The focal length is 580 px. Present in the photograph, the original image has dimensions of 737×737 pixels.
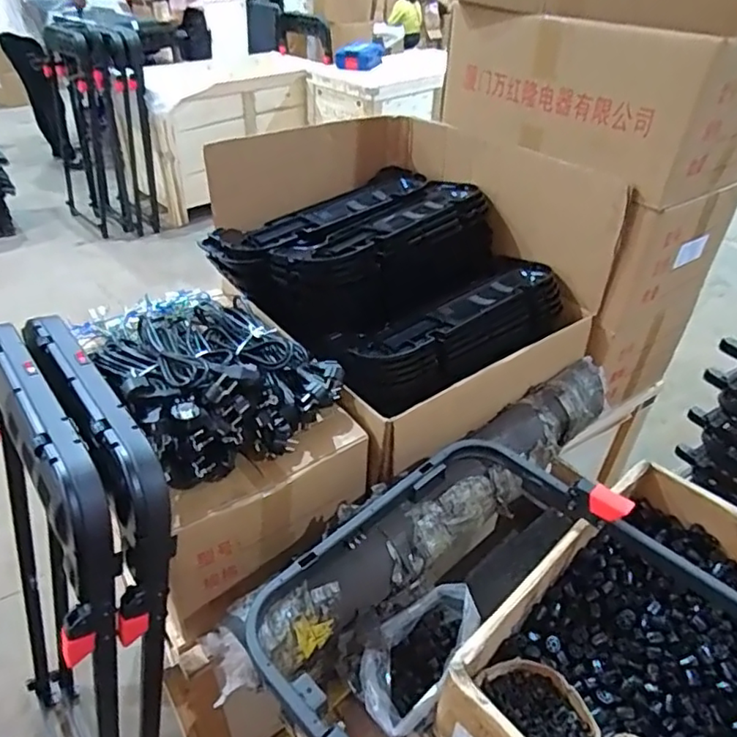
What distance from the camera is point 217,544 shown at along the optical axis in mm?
798

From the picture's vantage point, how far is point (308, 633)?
74.0 centimetres

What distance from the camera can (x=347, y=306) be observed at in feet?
3.413

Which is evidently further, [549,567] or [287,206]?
[287,206]

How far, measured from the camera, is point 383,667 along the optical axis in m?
0.820

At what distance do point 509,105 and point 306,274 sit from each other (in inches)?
20.75

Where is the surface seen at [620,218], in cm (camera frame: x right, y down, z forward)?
(44.1, -26.3, 103.3)

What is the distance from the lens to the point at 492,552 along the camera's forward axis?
3.630 feet

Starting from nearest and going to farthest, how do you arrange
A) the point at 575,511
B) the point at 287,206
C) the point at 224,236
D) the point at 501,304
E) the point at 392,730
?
the point at 392,730 < the point at 575,511 < the point at 501,304 < the point at 224,236 < the point at 287,206

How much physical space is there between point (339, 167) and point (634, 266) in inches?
25.74

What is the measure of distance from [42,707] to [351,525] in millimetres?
1164

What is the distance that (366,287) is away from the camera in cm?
103.7

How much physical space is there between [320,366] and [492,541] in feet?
1.651

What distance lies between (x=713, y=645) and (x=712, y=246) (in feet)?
2.543

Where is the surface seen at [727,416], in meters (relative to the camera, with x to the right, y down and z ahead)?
(0.951, 0.129, 1.553)

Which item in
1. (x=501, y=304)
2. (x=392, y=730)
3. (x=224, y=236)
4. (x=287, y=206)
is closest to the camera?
(x=392, y=730)

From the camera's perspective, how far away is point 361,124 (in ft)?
4.189

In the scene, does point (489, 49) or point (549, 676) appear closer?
point (549, 676)

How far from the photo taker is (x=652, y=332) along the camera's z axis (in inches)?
50.07

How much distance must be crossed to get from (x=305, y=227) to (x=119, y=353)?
1.393ft

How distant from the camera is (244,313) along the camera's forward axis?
3.515 feet

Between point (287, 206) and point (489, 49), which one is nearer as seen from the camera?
point (489, 49)

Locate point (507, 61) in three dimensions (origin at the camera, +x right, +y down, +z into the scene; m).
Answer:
(0.259, -0.572, 1.104)
